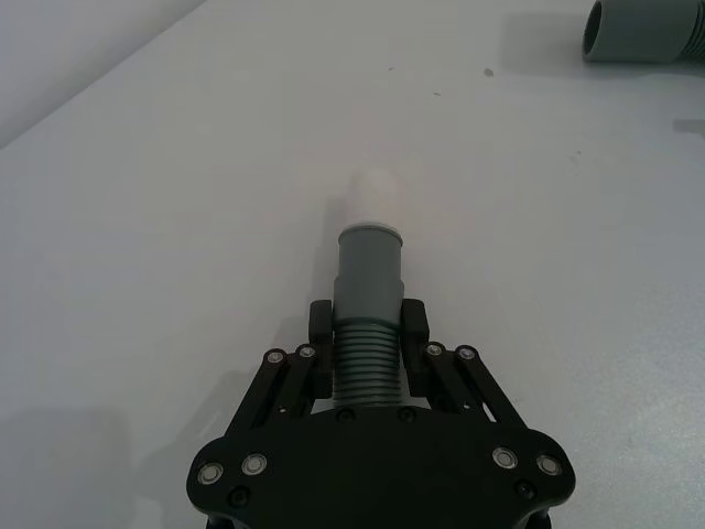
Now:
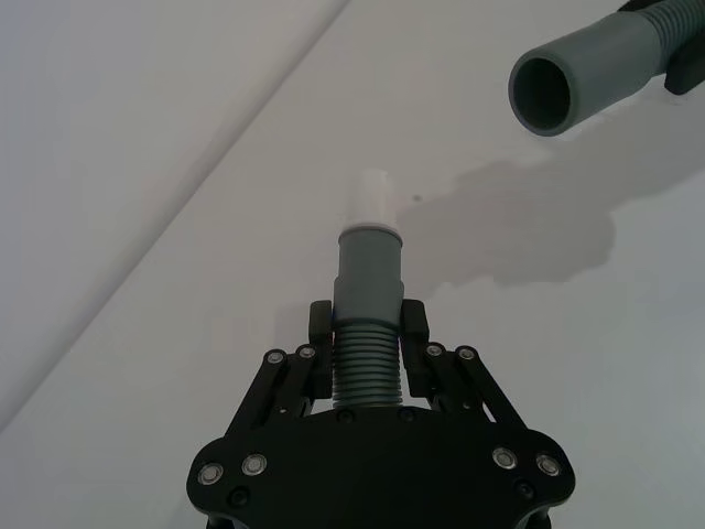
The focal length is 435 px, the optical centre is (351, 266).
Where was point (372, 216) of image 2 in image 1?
moved
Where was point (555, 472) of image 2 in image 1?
on the gripper
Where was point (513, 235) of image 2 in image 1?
[609, 150]
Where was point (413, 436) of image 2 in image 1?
on the gripper
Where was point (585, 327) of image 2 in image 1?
[678, 279]
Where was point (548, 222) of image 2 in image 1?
[655, 145]
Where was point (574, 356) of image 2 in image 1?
[657, 309]
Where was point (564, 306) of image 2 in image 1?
[656, 248]
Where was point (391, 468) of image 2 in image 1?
on the gripper
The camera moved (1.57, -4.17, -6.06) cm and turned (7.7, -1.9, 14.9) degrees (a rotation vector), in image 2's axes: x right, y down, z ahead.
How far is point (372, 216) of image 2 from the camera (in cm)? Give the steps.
In image 1: it moved, so can't triangulate
Estimated depth ≈ 15.3 cm
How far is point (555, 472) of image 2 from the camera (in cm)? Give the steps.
In image 1: it moves with the camera, so can't triangulate
Estimated depth ≈ 9.5 cm
